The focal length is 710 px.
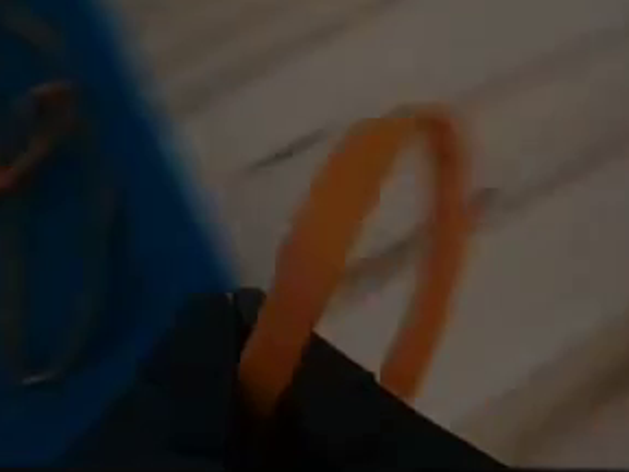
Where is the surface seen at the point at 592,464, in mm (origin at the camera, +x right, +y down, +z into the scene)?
(79, 66, 228)

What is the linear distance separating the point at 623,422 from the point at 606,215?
0.201ft

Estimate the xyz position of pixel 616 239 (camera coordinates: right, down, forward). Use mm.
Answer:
(87, 1, 229)

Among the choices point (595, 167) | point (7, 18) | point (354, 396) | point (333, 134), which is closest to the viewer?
point (354, 396)

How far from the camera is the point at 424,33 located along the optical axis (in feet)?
0.691

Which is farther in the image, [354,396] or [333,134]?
[333,134]

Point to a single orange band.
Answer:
[357,250]

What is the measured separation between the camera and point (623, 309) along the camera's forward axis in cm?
23.0

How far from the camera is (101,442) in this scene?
6.0 centimetres

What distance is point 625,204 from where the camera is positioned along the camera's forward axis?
0.754 feet

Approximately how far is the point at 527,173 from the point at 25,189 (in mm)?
144

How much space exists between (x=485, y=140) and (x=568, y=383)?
0.075m

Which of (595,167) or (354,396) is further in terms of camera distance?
(595,167)

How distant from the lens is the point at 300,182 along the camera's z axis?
201mm

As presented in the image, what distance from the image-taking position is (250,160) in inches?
7.73

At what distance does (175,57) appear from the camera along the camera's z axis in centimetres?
19.0

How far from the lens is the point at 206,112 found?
19.3 centimetres
